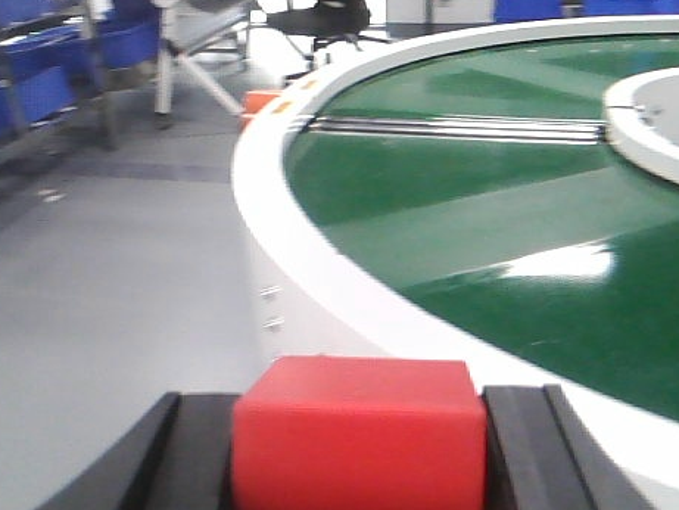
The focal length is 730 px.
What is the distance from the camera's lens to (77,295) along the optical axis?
2.41 m

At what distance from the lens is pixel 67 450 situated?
68.59 inches

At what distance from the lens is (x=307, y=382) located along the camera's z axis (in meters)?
0.11

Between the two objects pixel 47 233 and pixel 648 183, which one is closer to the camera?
pixel 648 183

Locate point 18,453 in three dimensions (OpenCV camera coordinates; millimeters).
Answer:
(-750, 464, 1737)

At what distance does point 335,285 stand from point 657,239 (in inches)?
15.07

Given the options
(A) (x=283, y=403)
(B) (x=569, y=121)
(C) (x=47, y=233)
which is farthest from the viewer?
(C) (x=47, y=233)

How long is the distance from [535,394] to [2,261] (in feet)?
9.32

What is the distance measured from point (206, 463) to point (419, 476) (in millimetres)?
30

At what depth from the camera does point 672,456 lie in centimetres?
45.6

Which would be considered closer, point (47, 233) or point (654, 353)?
point (654, 353)

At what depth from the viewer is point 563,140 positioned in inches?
44.14

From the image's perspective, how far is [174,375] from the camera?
2.00m

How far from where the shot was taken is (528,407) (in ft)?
0.35

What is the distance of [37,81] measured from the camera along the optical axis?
326.7 cm

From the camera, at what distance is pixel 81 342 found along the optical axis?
2.16 m

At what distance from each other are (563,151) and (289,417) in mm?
1053

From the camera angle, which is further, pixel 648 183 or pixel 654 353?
pixel 648 183

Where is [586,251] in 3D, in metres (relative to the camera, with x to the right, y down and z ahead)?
(0.271, -0.004, 0.787)

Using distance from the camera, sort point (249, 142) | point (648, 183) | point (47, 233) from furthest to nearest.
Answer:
point (47, 233) → point (249, 142) → point (648, 183)

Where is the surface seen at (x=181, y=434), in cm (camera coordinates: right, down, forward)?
(-2.3, 2.6, 10.8)

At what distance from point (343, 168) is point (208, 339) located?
47.67 inches

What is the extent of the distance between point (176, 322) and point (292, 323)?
1581 mm
